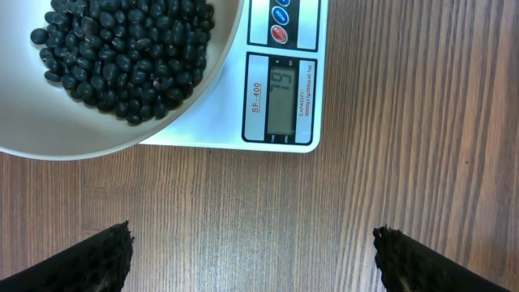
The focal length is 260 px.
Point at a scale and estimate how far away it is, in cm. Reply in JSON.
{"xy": [258, 114], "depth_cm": 20.0}
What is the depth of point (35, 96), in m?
0.163
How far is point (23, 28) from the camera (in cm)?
17.1
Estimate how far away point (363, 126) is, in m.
0.223
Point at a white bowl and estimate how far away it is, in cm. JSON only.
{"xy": [53, 129], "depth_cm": 14.9}
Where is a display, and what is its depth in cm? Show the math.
Location: (280, 126)
Endpoints: (280, 133), (283, 67)
Apparent size = √((283 - 280)² + (133 - 67)²) = 66 px
Actual size ≈ 5.1 cm
Depth = focal length × actual size / apparent size = 260 × 5.1 / 66 = 20.1 cm
